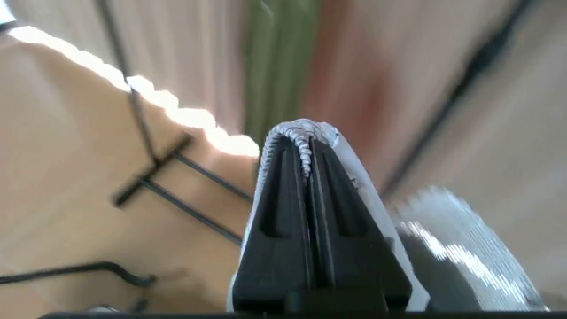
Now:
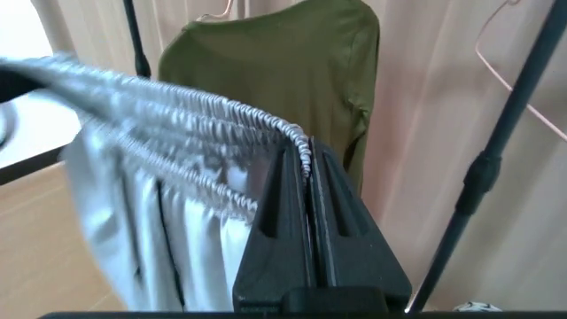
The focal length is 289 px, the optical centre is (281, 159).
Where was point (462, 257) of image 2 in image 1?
[431, 154]
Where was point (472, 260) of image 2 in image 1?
[439, 156]
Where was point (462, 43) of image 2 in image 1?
out of view
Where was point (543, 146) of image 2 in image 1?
[544, 40]
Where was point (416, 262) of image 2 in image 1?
[387, 158]
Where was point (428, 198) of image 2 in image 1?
[412, 94]
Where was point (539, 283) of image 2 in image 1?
[490, 177]
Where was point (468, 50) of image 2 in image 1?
out of view
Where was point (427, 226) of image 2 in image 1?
[404, 123]
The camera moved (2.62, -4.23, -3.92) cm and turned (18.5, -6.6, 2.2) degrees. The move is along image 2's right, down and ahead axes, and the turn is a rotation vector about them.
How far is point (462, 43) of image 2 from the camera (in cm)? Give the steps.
Same point in image 1: out of view, so can't triangulate
Depth by eye ≈ 48.9 cm
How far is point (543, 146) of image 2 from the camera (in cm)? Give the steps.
Same point in image 1: (544, 40)
Lens distortion: small
Corrected for the turn = (544, 40) rotated by (-18.5, 6.6, -2.2) degrees = (581, 121)
Disparity in x = 581 - 543 = 38 px
Pixels from centre = 581 - 281 = 300 px
Depth = (focal length × move right - pixels from centre × move ahead) / disparity = (289 × 2.62 - 300 × (-3.92)) / 38 = (757.18 - (-1176)) / 38 = 1933.18 / 38 = 50.9 cm
